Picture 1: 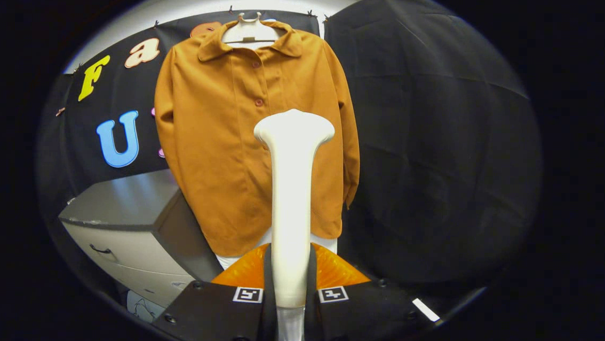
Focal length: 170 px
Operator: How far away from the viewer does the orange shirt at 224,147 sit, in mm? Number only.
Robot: 325
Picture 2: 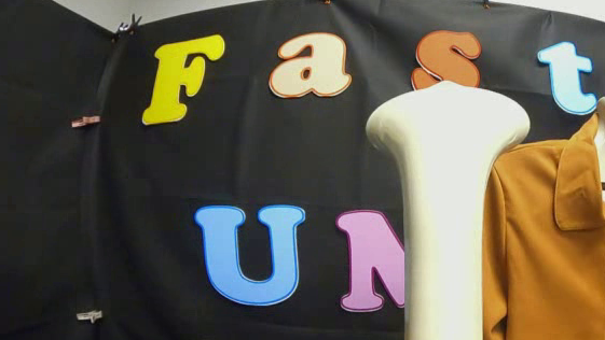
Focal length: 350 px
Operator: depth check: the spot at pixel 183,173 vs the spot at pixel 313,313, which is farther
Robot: spot at pixel 183,173
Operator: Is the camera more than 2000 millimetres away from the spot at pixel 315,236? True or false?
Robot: False
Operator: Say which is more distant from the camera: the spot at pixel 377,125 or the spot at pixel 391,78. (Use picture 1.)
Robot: spot at pixel 377,125
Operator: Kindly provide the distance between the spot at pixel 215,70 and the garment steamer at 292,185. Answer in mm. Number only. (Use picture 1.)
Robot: 333
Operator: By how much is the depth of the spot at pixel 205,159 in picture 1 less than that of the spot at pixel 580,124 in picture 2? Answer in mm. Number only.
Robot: 500
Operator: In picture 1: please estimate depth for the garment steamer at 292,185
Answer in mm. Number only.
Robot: 131
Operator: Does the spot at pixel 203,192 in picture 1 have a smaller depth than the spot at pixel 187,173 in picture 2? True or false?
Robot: True
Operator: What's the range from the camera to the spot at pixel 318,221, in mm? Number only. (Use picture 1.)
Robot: 393
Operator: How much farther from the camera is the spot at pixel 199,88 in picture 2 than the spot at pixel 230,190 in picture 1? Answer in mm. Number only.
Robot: 712
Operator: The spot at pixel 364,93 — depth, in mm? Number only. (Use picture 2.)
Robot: 948
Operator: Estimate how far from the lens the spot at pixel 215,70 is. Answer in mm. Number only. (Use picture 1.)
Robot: 272
